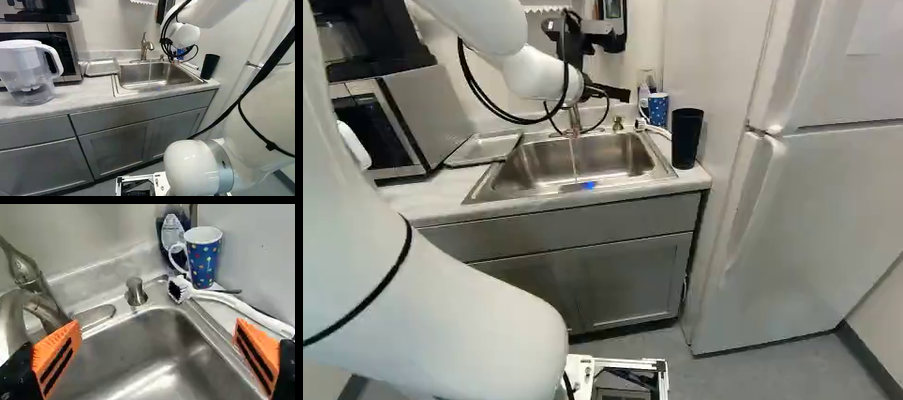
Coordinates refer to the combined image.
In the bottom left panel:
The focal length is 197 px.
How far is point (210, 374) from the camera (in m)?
0.44
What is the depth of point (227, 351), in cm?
37.6
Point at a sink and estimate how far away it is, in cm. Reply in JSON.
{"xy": [156, 378], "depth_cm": 54.3}
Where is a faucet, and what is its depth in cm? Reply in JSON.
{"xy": [9, 320], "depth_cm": 21.8}
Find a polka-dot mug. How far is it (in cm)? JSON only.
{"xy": [203, 257], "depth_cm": 45.2}
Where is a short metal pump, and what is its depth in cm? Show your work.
Location: (136, 293)
Edge pixels: (130, 278), (139, 305)
Span in pixels = sqrt((139 - 130)^2 + (305 - 278)^2) = 28 px
Physical span ≈ 7.3 cm
Distance from the camera = focal length * physical span / span in pixels = 197 * 7.3 / 28 = 51.4 cm
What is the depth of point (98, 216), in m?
0.47
